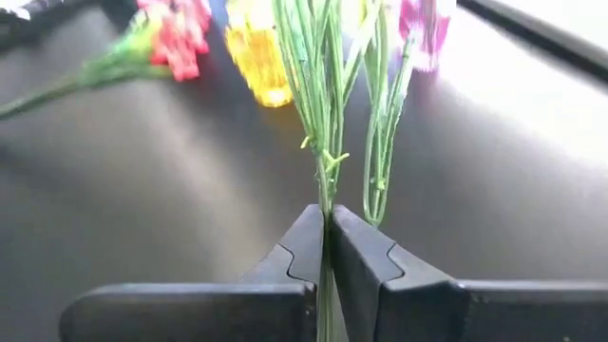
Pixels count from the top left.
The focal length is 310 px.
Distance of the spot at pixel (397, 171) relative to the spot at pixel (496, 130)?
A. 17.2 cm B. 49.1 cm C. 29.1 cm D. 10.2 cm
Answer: D
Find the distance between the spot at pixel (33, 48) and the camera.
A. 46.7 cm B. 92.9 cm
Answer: A
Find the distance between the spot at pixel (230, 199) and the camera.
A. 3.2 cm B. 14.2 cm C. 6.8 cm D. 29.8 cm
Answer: D
